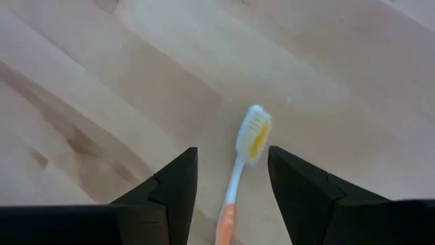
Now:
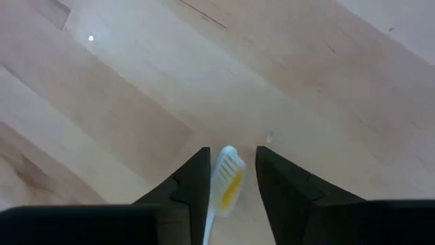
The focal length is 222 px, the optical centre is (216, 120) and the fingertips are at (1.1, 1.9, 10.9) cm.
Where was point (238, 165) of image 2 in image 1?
[265, 118]
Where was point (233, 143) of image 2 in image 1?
[259, 104]
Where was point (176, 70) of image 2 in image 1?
[212, 47]
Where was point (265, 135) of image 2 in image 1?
[286, 95]
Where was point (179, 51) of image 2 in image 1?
[215, 31]
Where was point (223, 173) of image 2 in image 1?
[252, 126]
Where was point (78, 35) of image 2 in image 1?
[127, 21]
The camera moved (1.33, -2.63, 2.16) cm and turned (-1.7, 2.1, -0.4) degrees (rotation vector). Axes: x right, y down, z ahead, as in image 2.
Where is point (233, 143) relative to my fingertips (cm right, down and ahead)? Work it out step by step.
Same point in image 1: (259, 104)
Lens distortion: small
Without the rotation = (259, 104) rotated by (1.7, -2.1, 0.4) degrees = (251, 98)
Disparity in y = 98 - 143 = -45 px
Pixels from centre = 98 - 120 = -22 px
Depth = (focal length * move down - pixels from centre * move ahead) / disparity = (222 * (-2.63) - (-22) * 2.16) / (-45) = (-583.86 - (-47.52)) / (-45) = -536.34 / (-45) = 11.9 cm
Right of the camera = (x - centre x) * depth / focal length = (233 - 216) * 11.9 / 222 = 0.9 cm
Down from the camera = (y - centre y) * depth / focal length = (143 - 120) * 11.9 / 222 = 1.2 cm
Offset = (right, down, depth) - fingertips = (0.9, 1.2, 11.9) - (1.1, 1.9, 10.9) = (-0.2, -0.7, 1.0) cm
If I closed now, would that point be between the fingertips? maybe
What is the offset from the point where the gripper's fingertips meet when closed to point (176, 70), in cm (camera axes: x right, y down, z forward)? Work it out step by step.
Same point in image 1: (212, 47)
Lens distortion: small
Without the rotation = (212, 47) rotated by (1.7, -2.1, 0.4) degrees = (204, 39)
Disparity in y = 39 - 70 = -31 px
Pixels from centre = 39 - 120 = -81 px
Depth = (focal length * move down - pixels from centre * move ahead) / disparity = (222 * (-2.63) - (-81) * 2.16) / (-31) = (-583.86 - (-174.96)) / (-31) = -408.9 / (-31) = 13.2 cm
Right of the camera = (x - centre x) * depth / focal length = (176 - 216) * 13.2 / 222 = -2.4 cm
Down from the camera = (y - centre y) * depth / focal length = (70 - 120) * 13.2 / 222 = -3.0 cm
Offset = (right, down, depth) - fingertips = (-2.4, -3.0, 13.2) - (1.1, 1.9, 10.9) = (-3.5, -4.9, 2.3) cm
If I closed now, would that point be between the fingertips? no
